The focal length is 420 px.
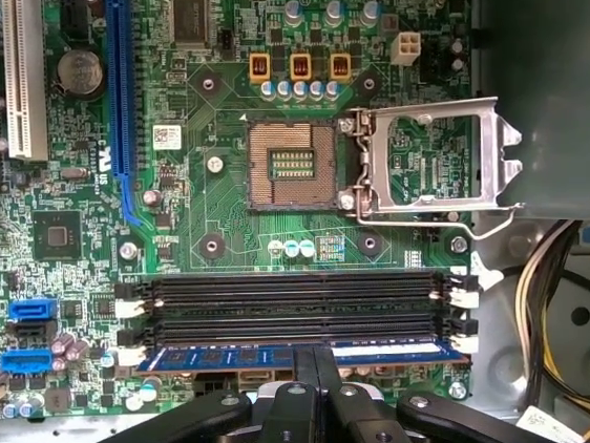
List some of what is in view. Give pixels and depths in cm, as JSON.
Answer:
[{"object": "ram", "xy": [272, 356], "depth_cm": 18.0}, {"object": "open processor socket", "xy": [291, 165], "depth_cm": 19.5}]

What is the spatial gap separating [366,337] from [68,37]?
19.5cm

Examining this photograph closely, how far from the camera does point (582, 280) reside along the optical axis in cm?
21.5

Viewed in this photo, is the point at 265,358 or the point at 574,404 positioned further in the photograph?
the point at 574,404

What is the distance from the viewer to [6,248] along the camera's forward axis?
189 millimetres

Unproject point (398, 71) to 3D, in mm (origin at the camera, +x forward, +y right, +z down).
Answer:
(198, 49, -71)

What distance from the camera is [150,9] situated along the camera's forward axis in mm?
190

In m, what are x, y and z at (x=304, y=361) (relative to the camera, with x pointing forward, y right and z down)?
(0.145, 0.003, 0.050)

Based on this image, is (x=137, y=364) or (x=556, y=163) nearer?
(x=556, y=163)

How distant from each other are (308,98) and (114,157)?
0.092 metres

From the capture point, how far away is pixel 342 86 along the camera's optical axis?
19.7 centimetres

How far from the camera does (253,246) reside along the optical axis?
0.196 metres

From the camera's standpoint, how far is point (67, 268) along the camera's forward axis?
191 millimetres

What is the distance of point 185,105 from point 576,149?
0.159 meters

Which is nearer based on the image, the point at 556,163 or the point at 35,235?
the point at 556,163

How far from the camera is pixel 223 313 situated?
0.191m

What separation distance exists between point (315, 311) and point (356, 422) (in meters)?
0.099

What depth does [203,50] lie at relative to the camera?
192 millimetres
